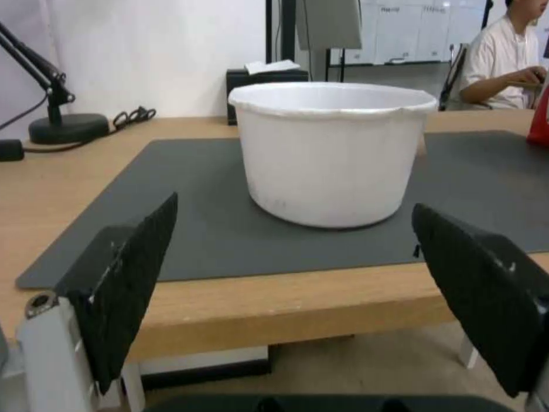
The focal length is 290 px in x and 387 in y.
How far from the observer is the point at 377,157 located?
274mm

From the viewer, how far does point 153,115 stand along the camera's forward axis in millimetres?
784

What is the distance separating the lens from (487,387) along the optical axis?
111.0cm

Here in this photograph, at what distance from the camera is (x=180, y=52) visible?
0.773 meters

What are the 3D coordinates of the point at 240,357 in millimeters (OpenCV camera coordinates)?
(-134, 454, 1131)

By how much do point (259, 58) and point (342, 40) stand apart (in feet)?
4.044

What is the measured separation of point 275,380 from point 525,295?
118.4 cm

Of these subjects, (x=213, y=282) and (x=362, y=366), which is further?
(x=362, y=366)

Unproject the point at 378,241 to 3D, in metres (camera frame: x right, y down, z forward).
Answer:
(0.105, 0.027, 0.286)

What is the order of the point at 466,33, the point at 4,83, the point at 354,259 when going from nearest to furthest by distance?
the point at 354,259 < the point at 4,83 < the point at 466,33

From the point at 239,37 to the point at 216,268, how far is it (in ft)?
2.157

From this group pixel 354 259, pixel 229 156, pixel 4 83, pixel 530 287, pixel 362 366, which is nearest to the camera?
pixel 530 287

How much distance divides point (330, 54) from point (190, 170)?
8.422 ft

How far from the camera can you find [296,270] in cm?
25.5

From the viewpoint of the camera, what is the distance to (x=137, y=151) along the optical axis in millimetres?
542

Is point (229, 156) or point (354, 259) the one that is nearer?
point (354, 259)

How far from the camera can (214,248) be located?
0.918 ft

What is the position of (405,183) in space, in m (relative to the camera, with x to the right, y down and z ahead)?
(0.146, -0.019, 0.315)

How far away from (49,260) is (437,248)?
1.028ft

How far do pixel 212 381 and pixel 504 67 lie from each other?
2253 mm

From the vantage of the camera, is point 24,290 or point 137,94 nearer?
point 24,290

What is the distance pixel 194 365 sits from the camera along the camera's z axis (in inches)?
43.77

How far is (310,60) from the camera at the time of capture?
263.2 centimetres
